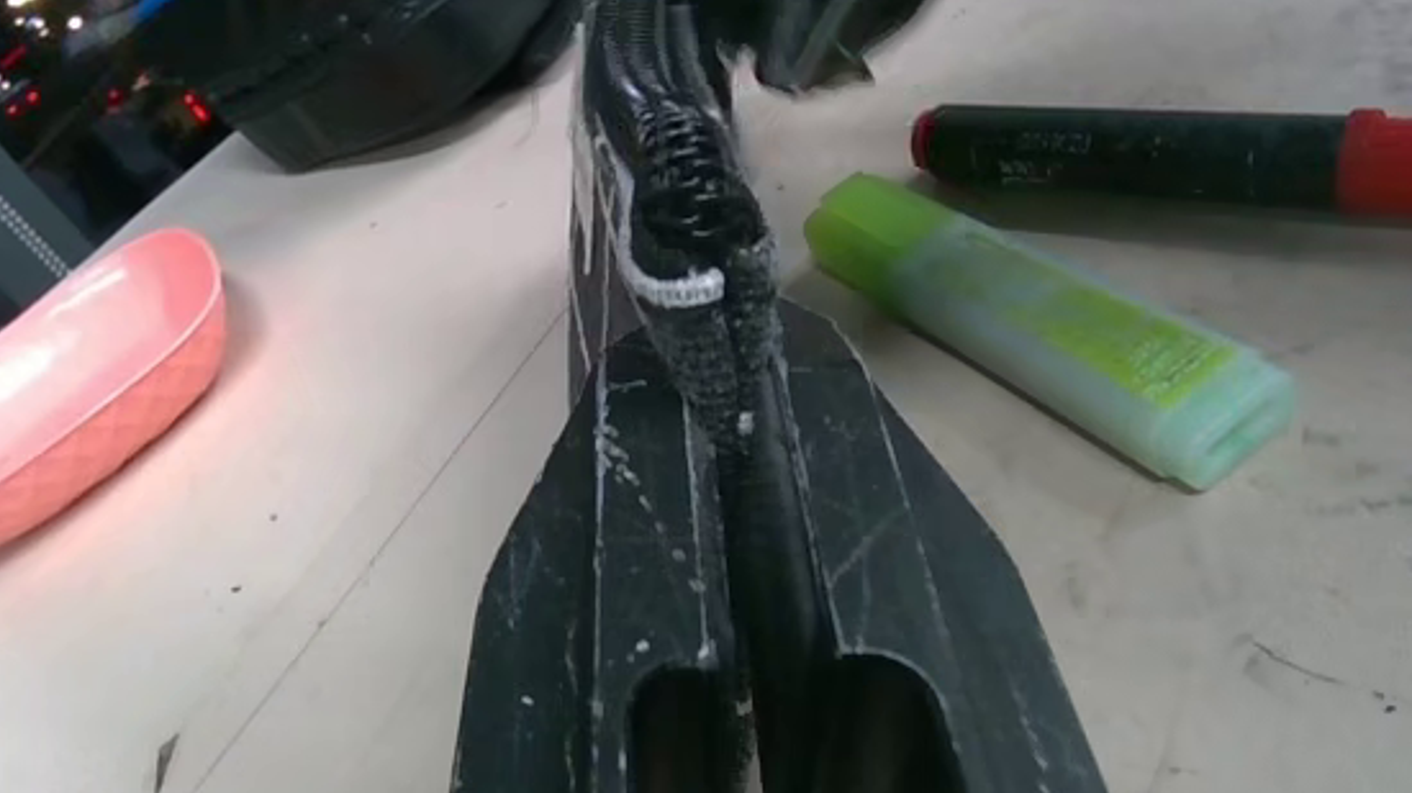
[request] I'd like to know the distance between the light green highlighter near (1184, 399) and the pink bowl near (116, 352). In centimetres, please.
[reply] 37.6
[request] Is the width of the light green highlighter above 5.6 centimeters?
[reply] No.
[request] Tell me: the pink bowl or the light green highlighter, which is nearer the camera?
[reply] light green highlighter
